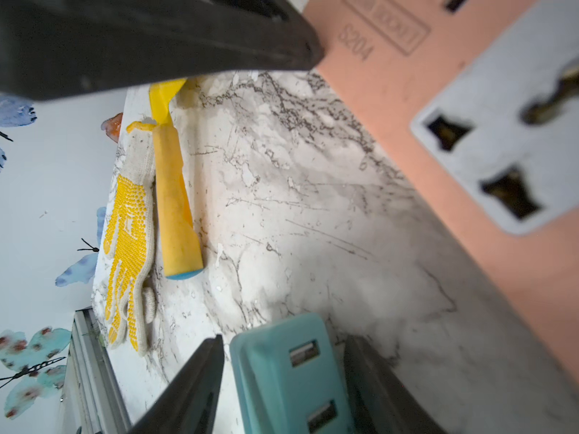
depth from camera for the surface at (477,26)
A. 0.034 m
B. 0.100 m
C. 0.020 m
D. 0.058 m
D. 0.058 m
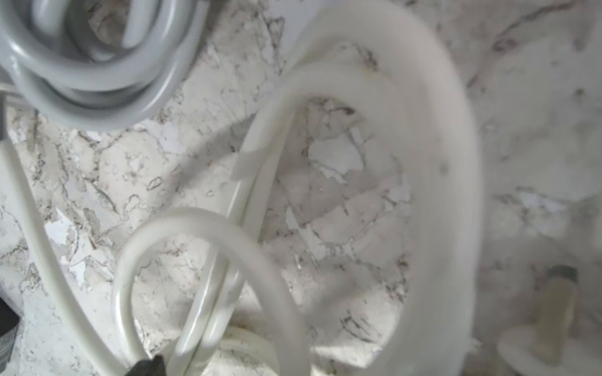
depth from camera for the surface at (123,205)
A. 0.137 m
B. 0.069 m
A. 0.137 m
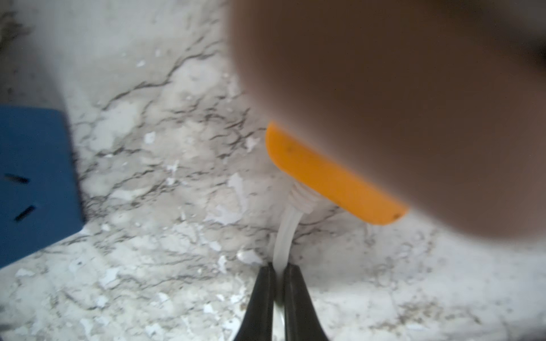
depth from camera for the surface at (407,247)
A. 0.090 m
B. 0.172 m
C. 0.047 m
A. 0.090 m
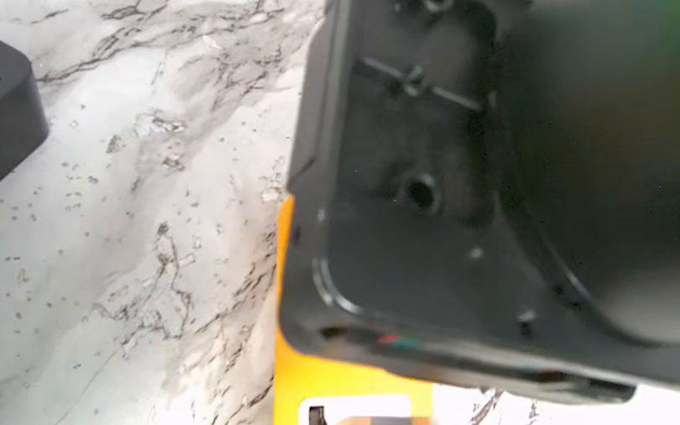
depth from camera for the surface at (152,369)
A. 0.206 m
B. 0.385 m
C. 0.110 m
A. 0.206 m
